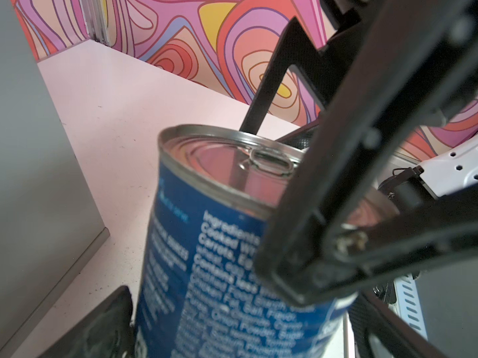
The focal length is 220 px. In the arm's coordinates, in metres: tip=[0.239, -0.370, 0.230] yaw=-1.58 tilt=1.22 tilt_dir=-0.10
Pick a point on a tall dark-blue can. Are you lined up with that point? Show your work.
Tall dark-blue can: pixel (214, 270)
Where the gripper would land, going straight down: (239, 301)
Error right in the image ≈ -0.018 m
Error up in the image ≈ -0.006 m (as if seen from straight overhead; perspective puts the point's pixel above the landing spot)
Image right, in the arm's axes = (cos(yaw), sin(yaw)) = (cos(-1.58), sin(-1.58)) = (-0.009, -1.000)
Image up, in the arm's axes = (-sin(yaw), cos(yaw)) = (1.000, -0.009)
Move = error right * image right + error up * image up = -0.018 * (-0.009, -1.000) + (-0.006) * (1.000, -0.009) = (-0.006, 0.018) m
Goal = tip + move = (0.239, -0.370) + (-0.006, 0.018) = (0.233, -0.352) m
Distance to move = sqrt((-0.006)^2 + 0.018^2) = 0.019 m
Lined up (within 0.02 m)? 0.019 < 0.02, so yes
